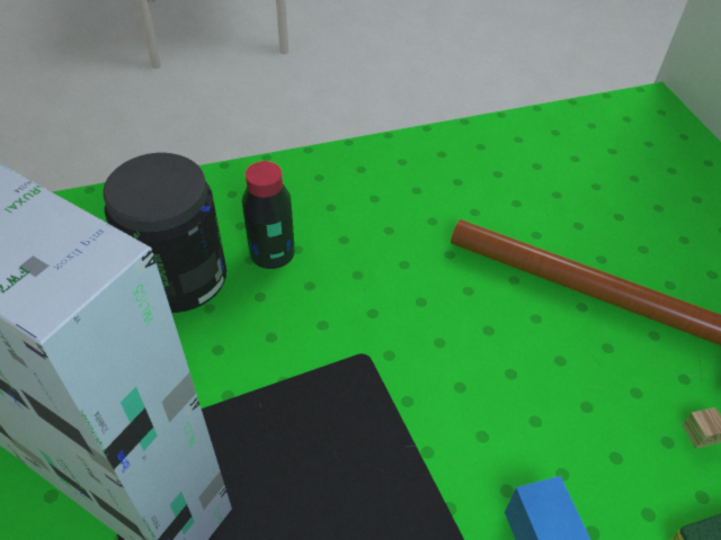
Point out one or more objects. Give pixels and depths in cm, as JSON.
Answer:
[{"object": "jar", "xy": [170, 223], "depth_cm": 52.3}, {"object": "bottle", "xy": [268, 216], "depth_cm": 58.7}, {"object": "cube", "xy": [703, 428], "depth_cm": 52.3}]

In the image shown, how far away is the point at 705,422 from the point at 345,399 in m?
0.272

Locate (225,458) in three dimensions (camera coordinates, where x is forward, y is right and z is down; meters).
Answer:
(0.519, -0.100, 0.139)

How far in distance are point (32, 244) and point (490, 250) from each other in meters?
0.432

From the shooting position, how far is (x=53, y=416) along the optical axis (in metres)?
0.329

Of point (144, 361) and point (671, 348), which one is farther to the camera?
point (671, 348)

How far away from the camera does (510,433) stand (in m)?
0.539

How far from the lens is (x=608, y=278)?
23.91 inches

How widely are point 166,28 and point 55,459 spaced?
2.033m

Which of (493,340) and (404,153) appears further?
(404,153)

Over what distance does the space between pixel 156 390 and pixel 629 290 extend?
42.3 cm

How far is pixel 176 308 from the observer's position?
0.593 m

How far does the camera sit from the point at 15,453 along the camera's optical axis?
19.90 inches

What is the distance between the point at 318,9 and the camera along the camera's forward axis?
90.34 inches

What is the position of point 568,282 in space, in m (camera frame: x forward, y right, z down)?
(0.617, 0.182, 0.011)

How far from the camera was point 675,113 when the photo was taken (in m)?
0.801

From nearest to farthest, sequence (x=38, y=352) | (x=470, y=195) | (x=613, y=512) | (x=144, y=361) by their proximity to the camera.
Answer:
(x=38, y=352), (x=144, y=361), (x=613, y=512), (x=470, y=195)

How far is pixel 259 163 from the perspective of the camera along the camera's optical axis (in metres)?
0.584
